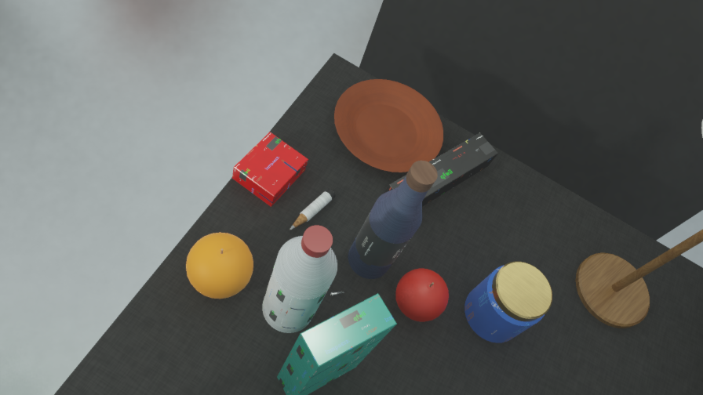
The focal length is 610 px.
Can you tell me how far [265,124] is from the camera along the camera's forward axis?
176.9 cm

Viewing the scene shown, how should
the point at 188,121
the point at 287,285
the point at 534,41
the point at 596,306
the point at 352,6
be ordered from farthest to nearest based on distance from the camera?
the point at 352,6 > the point at 188,121 > the point at 534,41 > the point at 596,306 > the point at 287,285

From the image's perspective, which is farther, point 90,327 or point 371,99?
point 90,327

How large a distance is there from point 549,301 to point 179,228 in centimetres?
104.5

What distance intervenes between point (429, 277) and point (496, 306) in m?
0.090

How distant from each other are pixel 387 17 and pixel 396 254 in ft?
2.111

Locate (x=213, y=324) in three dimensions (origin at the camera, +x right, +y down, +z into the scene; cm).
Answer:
(-16.9, 15.7, 75.2)

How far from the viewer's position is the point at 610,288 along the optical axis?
35.34 inches

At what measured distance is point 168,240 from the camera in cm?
152.9

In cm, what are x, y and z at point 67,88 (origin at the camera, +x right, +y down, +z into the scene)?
(-77.8, -30.0, 167.5)

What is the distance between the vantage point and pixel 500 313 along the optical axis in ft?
2.490

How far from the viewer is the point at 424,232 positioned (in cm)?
88.8

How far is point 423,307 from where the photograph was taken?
0.770 m

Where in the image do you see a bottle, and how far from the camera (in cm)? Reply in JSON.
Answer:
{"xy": [391, 222], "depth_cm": 70.5}

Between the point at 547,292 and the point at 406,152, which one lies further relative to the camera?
the point at 406,152

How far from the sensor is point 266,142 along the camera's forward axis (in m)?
0.863

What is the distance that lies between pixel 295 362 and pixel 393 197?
21.0 centimetres

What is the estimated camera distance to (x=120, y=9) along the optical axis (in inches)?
72.85

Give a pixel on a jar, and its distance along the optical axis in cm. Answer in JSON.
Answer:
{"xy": [508, 302], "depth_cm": 74.9}

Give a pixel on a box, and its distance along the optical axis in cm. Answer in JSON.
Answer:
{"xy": [335, 346], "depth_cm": 59.0}
